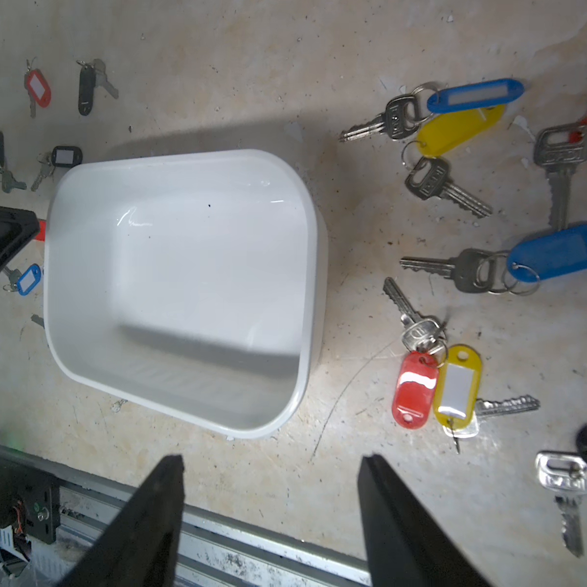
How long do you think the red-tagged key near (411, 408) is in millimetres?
48
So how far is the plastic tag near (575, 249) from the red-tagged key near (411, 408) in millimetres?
122
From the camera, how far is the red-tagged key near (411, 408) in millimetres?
214
